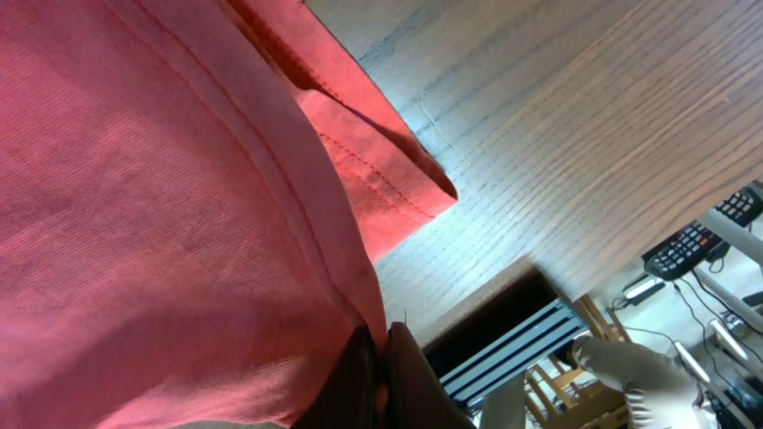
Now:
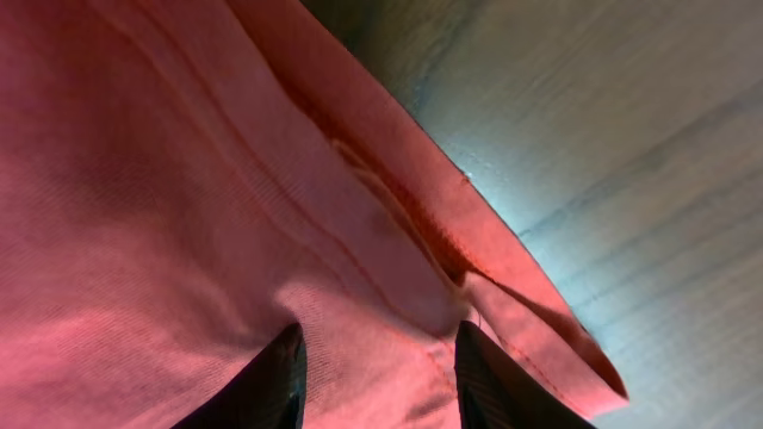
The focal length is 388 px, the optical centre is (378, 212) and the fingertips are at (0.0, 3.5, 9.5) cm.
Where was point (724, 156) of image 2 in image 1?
out of view
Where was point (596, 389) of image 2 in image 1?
[430, 190]
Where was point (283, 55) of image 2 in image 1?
out of view
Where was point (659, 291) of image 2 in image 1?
[481, 117]
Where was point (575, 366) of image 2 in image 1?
[414, 173]
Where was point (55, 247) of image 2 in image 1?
out of view
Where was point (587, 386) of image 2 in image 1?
[423, 189]
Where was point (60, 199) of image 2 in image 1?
out of view
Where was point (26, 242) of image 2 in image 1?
out of view
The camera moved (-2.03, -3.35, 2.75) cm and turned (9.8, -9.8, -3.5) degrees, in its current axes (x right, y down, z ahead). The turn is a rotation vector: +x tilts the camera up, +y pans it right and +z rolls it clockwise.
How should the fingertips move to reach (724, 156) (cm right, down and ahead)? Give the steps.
Match in image 1: out of view, so can't triangulate
Estimated depth: about 9.9 cm
Right of the camera = (x - centre x) * depth / focal length = (724 - 378) * 9.9 / 388 = 8.8 cm
Down from the camera = (y - centre y) * depth / focal length = (156 - 212) * 9.9 / 388 = -1.4 cm
Offset = (right, down, depth) - fingertips = (8.8, -1.4, 9.9) - (0.0, 3.5, 9.5) = (8.8, -4.9, 0.4) cm
Between the fingers? no
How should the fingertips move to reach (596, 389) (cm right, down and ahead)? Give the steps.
Match in image 1: (430, 190)
Lens distortion: small
Corrected for the turn = (430, 190) rotated by (-9.8, 9.8, 3.5) degrees = (500, 263)
Parallax in y = 263 - 389 = -126 px
Pixels from centre = 263 - 212 = 51 px
Depth = (focal length * move down - pixels from centre * move ahead) / parallax = (388 * (-3.35) - 51 * 2.75) / (-126) = (-1299.8 - 140.25) / (-126) = -1440.05 / (-126) = 11.4 cm
Right of the camera = (x - centre x) * depth / focal length = (596 - 378) * 11.4 / 388 = 6.4 cm
Down from the camera = (y - centre y) * depth / focal length = (389 - 212) * 11.4 / 388 = 5.2 cm
Offset = (right, down, depth) - fingertips = (6.4, 5.2, 11.4) - (0.0, 3.5, 9.5) = (6.4, 1.7, 1.9) cm
Between the fingers? no
